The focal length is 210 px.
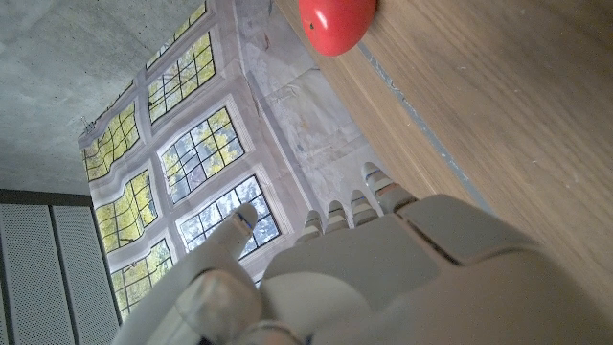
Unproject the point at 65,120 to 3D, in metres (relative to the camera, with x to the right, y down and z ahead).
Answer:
(-1.079, -0.244, 0.973)

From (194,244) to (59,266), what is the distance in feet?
3.566

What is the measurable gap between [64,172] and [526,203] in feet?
5.893

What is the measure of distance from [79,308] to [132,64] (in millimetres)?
1124

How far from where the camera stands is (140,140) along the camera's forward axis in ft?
2.421

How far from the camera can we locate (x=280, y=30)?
0.654m

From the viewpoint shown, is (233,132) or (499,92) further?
(233,132)

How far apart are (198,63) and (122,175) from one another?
44.9 centimetres

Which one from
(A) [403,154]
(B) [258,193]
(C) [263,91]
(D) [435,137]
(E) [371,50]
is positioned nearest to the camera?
(D) [435,137]

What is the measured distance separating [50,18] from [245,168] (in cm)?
83.7

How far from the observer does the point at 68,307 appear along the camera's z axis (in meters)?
1.038

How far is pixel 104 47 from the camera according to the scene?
0.847 m

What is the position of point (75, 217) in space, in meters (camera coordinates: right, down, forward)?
(-1.329, 0.209, 1.249)

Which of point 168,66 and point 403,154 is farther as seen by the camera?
point 168,66

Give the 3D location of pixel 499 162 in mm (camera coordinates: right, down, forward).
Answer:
(174, -13, 187)

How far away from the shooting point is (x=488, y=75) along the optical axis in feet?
0.506

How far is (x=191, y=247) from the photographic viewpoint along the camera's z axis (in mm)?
603

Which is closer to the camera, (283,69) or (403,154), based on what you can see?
(403,154)

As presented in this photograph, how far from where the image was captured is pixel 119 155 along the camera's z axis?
30.24 inches

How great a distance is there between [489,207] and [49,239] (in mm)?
1777

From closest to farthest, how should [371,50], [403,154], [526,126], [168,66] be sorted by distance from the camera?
[526,126] → [371,50] → [403,154] → [168,66]

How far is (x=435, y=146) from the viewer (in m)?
0.269

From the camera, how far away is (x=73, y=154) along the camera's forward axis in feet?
3.673
